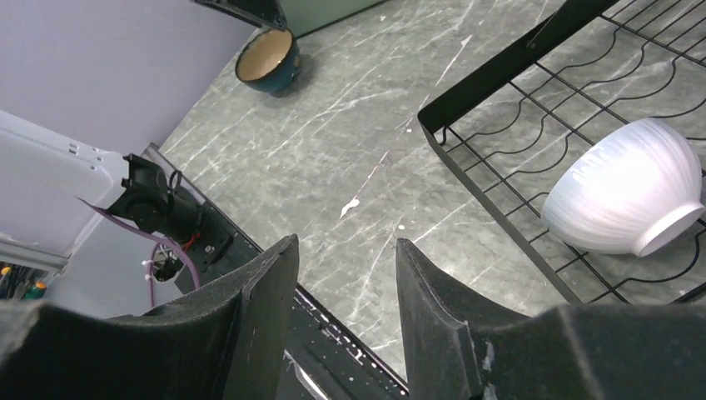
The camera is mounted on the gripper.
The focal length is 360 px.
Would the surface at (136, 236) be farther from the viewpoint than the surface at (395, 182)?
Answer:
yes
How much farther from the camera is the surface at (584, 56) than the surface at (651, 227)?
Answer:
around 176 mm
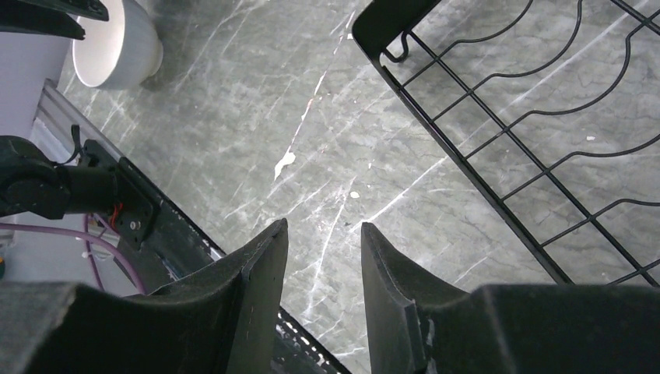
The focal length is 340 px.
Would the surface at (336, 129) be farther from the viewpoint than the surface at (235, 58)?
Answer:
no
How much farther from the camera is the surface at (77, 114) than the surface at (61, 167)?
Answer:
around 134 mm
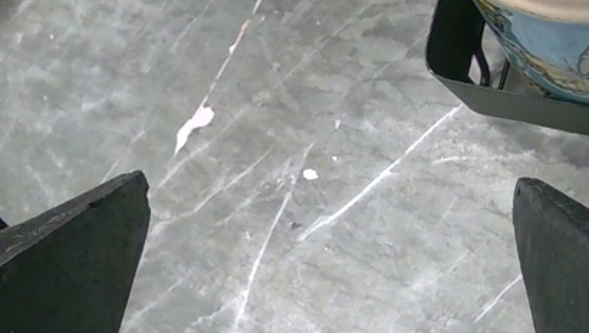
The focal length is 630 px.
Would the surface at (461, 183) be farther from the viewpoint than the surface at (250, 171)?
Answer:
no
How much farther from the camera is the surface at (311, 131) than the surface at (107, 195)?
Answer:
around 190 mm
